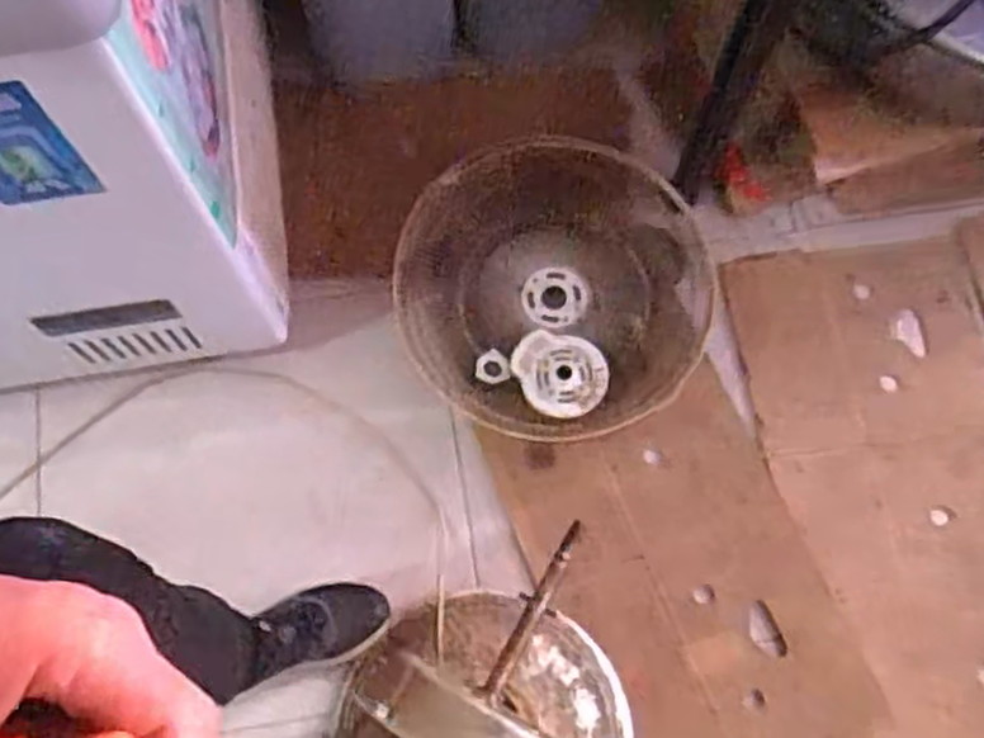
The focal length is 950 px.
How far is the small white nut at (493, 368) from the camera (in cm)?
137.8
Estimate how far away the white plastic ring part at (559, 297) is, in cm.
138.2
